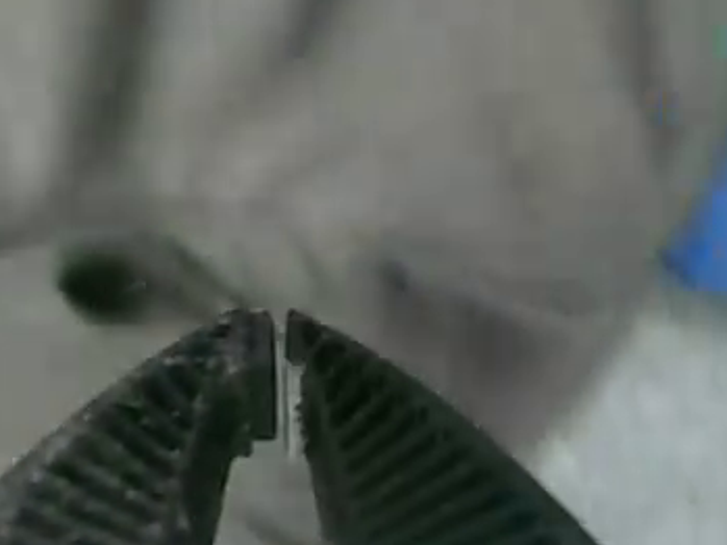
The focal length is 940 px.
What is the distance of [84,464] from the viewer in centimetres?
10.0

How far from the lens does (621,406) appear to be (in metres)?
0.193

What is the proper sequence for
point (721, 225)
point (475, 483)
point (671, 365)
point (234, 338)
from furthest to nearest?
1. point (671, 365)
2. point (721, 225)
3. point (234, 338)
4. point (475, 483)

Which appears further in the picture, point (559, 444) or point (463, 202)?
point (559, 444)

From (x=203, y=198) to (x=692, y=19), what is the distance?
8.6cm

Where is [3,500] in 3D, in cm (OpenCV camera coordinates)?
(-3.6, 2.3, 9.5)

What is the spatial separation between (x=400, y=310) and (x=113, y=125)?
0.060m

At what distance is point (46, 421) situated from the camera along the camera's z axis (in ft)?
0.568

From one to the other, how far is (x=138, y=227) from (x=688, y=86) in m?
0.095

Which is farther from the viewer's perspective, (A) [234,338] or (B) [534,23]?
(B) [534,23]

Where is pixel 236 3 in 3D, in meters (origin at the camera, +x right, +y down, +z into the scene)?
(-0.021, -0.044, 0.152)

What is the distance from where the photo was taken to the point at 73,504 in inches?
3.73

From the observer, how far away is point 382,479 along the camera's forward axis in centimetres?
10.2

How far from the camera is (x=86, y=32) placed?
15.0 centimetres

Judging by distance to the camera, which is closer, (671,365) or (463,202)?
(463,202)

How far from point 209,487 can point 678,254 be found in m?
0.088

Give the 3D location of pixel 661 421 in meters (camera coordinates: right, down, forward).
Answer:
(0.060, 0.030, 0.196)

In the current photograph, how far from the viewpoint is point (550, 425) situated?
18.8cm

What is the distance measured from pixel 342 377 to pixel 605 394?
8.8 centimetres

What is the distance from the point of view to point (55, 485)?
0.097 meters

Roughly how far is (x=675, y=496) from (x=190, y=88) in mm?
130

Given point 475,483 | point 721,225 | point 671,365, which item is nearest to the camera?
point 475,483

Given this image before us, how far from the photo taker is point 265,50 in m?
0.155
